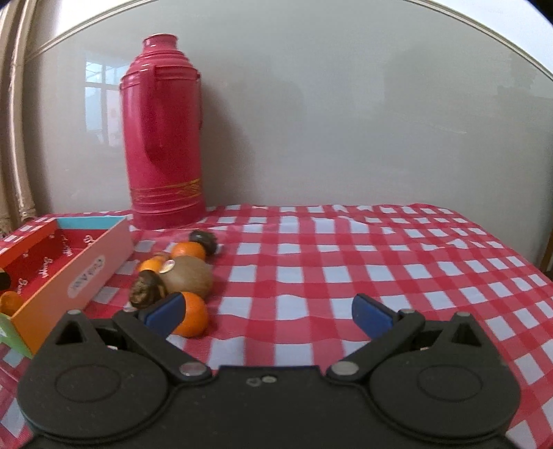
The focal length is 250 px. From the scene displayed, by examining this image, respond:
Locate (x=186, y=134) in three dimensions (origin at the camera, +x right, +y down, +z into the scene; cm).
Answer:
(-14.2, -17.2, 40.4)

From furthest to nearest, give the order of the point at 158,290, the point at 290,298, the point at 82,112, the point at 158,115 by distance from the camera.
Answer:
the point at 82,112 → the point at 158,115 → the point at 290,298 → the point at 158,290

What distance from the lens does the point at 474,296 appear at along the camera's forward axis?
23.1cm

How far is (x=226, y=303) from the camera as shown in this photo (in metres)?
0.254

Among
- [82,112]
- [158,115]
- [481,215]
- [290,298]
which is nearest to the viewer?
[290,298]

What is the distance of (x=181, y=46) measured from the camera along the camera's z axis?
0.435 meters

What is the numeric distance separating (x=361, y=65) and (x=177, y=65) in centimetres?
37.5

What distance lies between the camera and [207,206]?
1.878 feet

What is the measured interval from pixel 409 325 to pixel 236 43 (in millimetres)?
577

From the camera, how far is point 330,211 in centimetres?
50.6

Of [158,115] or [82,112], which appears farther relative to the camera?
[82,112]

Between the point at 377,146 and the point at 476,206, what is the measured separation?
0.361 m

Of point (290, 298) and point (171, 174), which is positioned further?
point (171, 174)

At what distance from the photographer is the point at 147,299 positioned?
0.218 metres

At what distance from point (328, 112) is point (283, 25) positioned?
0.225m

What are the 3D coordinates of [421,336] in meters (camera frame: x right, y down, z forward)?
(0.054, 0.037, 0.075)

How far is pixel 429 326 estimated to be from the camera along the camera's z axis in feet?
0.251

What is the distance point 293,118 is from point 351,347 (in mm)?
453

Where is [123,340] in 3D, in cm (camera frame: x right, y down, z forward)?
(-5.0, 3.6, 7.3)

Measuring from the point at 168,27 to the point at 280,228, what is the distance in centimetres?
52.6

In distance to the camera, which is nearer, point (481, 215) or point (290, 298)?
point (290, 298)

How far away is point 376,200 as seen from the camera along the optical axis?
555mm

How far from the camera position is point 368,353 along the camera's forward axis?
0.204 feet
